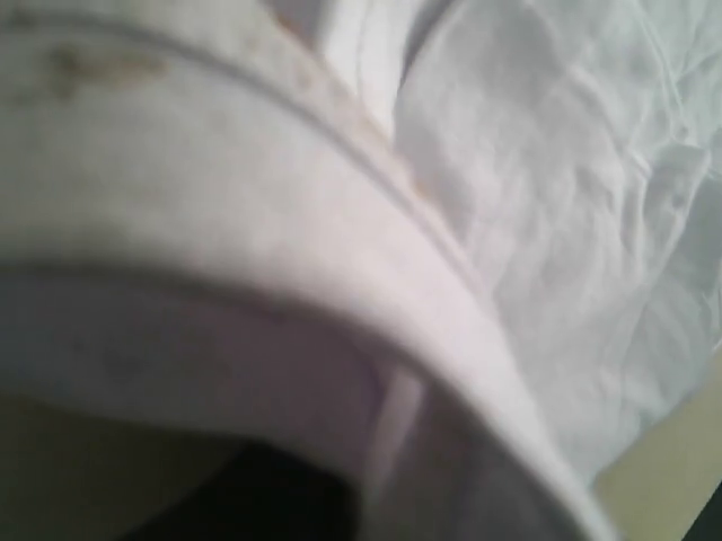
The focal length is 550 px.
the spot at (452, 516) depth (from camera) = 6.3 cm
the spot at (643, 450) depth value = 30.5 cm
depth to the spot at (672, 504) = 36.4 cm
